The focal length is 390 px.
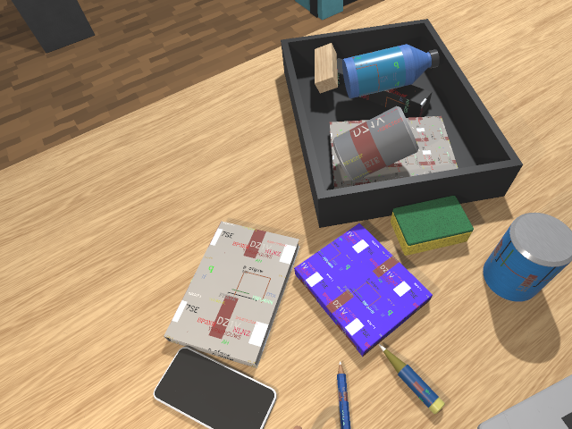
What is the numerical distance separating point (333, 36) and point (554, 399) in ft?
2.26

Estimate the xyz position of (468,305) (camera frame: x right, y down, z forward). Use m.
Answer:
(0.246, 0.122, 0.518)

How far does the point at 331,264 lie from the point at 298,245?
0.06 metres

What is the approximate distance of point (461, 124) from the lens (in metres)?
0.69

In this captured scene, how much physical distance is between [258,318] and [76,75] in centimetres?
197.2

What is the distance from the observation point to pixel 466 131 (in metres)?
0.67

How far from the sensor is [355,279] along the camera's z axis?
0.53 metres

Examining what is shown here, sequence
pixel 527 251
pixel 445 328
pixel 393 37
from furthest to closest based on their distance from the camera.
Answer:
pixel 393 37, pixel 445 328, pixel 527 251

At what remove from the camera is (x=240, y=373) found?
492mm

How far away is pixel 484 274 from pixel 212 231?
1.328 feet

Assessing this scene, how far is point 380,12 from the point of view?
37.15 inches

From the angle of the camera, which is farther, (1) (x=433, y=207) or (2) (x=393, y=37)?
(2) (x=393, y=37)

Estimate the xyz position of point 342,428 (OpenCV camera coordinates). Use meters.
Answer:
(0.065, 0.243, 0.444)

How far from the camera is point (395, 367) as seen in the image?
1.547 feet

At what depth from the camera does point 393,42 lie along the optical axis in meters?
0.80

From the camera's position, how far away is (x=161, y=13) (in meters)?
2.29
